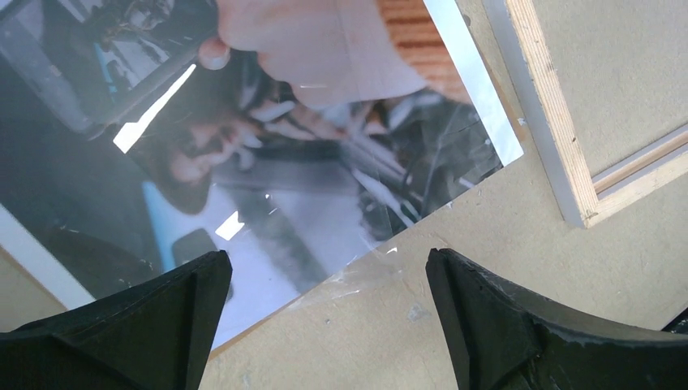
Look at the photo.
> How far left/right must the TCP travel to sit in line with the phone at <99, 53>? Give it in cm. Round it. Leave out the unit. Use signs: + is right.
-13
> Distance from the jaw tips to the phone at <99, 53> along the approach axis? Give it in cm. Round it. Leave out the unit.
10
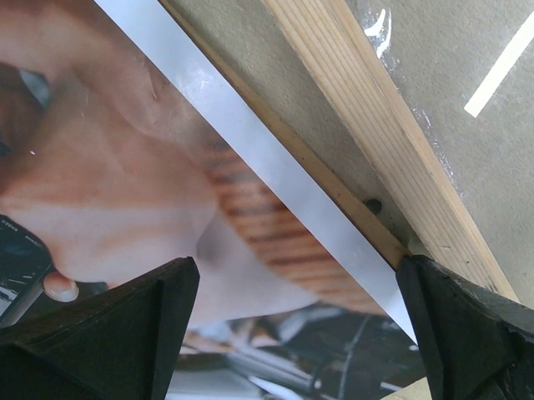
> How far left/right must the TCP travel to sit in line with the phone at <6, 257>? Give it in cm. Round it. Leave out the unit. Count right as positive.
-13
